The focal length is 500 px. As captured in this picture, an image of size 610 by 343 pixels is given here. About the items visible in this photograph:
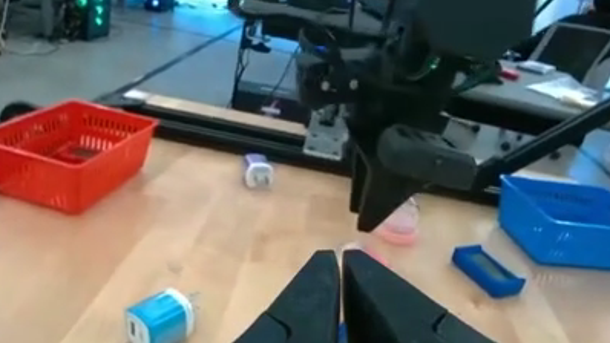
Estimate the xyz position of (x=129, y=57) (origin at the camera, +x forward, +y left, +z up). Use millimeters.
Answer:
(4151, 1485, 962)

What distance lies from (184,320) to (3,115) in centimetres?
39.4

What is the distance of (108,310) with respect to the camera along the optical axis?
0.345m

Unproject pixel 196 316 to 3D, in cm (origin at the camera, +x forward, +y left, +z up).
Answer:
(35.8, 7.9, -10.6)

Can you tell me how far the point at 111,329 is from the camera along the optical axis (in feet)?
1.079

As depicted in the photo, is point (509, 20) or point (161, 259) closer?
point (509, 20)

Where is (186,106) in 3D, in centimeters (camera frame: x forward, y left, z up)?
(78.1, 18.9, 10.3)

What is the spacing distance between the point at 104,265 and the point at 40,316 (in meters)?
0.069

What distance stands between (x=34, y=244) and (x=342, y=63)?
0.287 metres

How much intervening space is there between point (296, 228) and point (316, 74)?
20.9cm

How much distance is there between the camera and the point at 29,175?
429 millimetres

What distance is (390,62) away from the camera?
0.322 meters

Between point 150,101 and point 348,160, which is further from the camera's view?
point 150,101

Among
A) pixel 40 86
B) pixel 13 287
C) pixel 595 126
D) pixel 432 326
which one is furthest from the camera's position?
pixel 40 86

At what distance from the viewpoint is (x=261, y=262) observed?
434mm

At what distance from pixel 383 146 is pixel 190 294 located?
19.1 centimetres

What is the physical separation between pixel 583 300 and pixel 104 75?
12.037ft

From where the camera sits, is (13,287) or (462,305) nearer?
(13,287)

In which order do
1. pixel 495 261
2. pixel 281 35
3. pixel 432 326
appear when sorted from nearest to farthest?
pixel 432 326, pixel 495 261, pixel 281 35

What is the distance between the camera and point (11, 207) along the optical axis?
43.8 cm

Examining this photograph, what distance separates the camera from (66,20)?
4.287 meters

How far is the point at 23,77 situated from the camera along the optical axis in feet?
10.692

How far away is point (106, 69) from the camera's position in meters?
3.760
